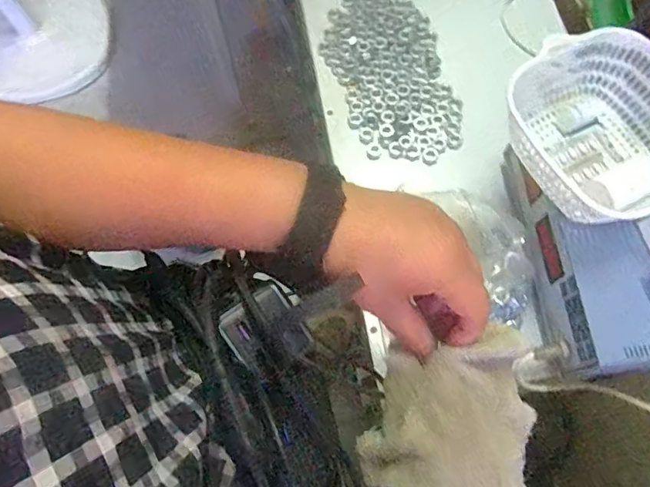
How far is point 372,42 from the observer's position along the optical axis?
0.66 meters

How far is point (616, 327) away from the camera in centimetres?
43.8

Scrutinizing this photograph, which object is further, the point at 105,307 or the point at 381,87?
the point at 381,87

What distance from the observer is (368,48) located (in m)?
0.66

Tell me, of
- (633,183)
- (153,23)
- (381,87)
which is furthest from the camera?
(153,23)

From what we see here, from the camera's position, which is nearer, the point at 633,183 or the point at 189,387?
the point at 189,387

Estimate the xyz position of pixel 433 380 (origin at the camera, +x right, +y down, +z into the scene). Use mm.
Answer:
(67, 85, 320)

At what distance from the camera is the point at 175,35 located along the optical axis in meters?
1.82

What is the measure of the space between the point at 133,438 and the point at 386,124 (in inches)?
18.79

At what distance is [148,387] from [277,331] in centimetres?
8.4

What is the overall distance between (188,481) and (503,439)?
18.5cm

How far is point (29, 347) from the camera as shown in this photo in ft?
0.67

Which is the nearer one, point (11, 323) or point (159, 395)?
point (11, 323)

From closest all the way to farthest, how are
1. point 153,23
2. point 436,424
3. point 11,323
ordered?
point 11,323
point 436,424
point 153,23

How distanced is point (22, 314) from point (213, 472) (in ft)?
0.44

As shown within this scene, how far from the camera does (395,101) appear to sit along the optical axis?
2.059ft

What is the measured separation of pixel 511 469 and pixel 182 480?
190 millimetres

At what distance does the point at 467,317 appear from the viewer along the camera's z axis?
0.30 metres

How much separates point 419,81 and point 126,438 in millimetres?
541

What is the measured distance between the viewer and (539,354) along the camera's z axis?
1.580 feet

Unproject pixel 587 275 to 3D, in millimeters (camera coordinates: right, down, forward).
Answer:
(239, 29, 461)

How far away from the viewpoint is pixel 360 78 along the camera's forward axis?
647 mm

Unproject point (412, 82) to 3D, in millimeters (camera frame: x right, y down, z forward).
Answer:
(108, -198, 637)
